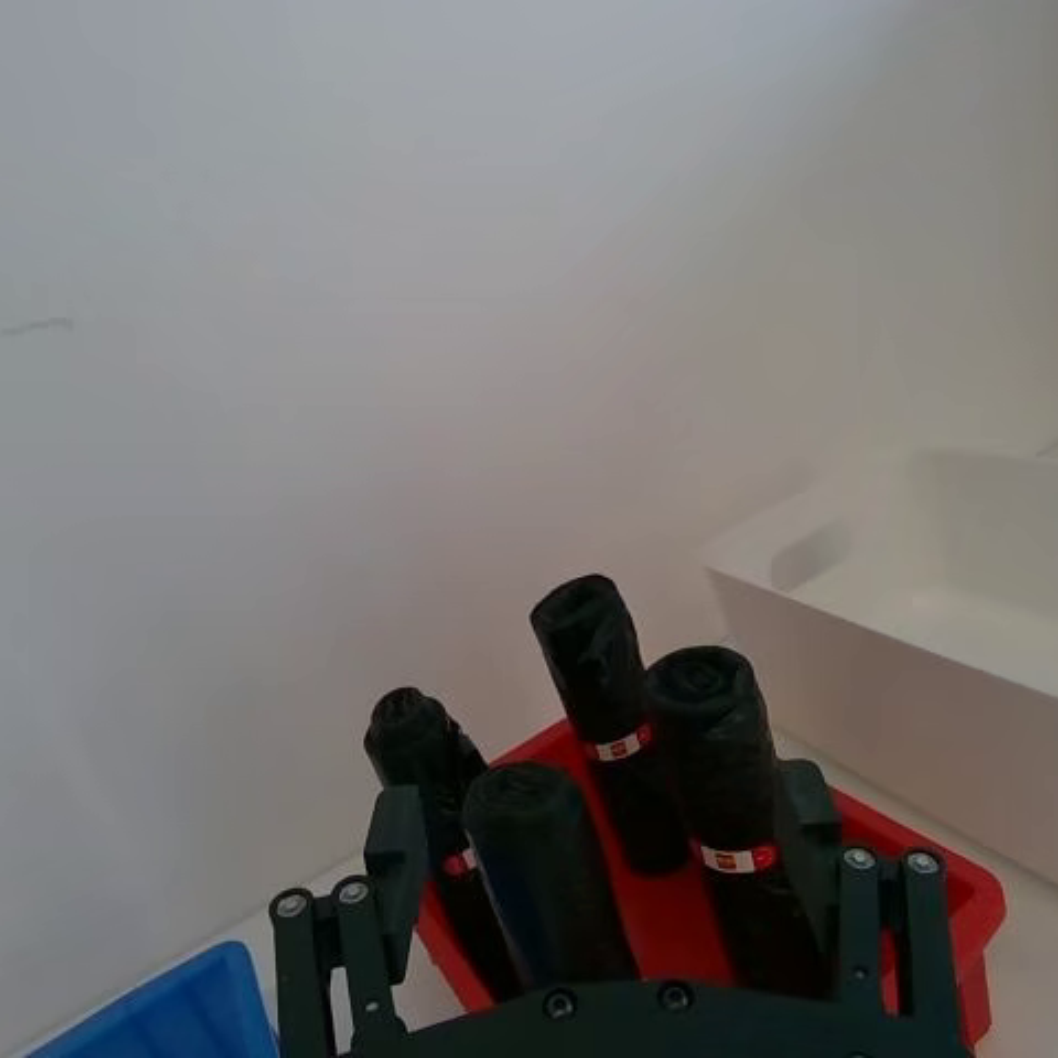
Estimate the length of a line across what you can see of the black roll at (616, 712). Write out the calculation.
Physical size ≈ 15.2 cm
Opposite edges: (566, 582), (676, 866)
Size in pixels = √((676 − 566)² + (866 − 582)²) = 305 px
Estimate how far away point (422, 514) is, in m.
0.517
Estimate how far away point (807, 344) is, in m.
0.651
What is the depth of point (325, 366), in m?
0.478
